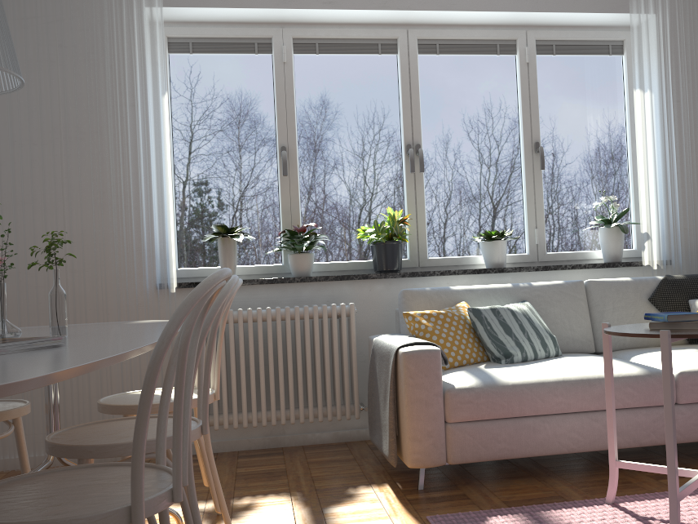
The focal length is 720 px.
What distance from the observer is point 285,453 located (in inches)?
151

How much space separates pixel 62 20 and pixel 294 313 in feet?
6.41

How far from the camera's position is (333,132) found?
4.38m

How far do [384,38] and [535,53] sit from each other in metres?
0.96

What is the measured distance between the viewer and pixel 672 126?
4.29 meters

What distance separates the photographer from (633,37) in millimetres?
4307

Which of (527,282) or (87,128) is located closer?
(87,128)

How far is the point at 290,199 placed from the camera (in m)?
4.29

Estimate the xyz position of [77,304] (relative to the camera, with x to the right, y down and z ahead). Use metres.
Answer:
(-1.41, 0.22, 3.82)

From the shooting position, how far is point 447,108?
4.47 meters

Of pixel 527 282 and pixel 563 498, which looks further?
pixel 527 282

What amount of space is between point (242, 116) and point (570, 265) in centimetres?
213

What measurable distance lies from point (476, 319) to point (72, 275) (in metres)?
2.11

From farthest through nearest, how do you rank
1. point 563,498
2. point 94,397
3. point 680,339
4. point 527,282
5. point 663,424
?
point 527,282 > point 94,397 > point 663,424 > point 563,498 > point 680,339

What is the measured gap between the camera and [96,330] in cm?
224

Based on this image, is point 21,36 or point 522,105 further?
point 522,105

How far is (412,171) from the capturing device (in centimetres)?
431

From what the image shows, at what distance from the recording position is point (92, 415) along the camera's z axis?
3.81m

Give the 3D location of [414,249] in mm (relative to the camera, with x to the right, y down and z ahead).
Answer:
(398, -76, 4372)

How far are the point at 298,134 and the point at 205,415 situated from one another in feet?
8.73

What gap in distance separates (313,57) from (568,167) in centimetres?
174

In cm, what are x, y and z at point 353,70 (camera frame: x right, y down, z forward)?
(3, -116, 441)

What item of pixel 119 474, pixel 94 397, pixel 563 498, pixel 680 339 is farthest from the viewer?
pixel 94 397
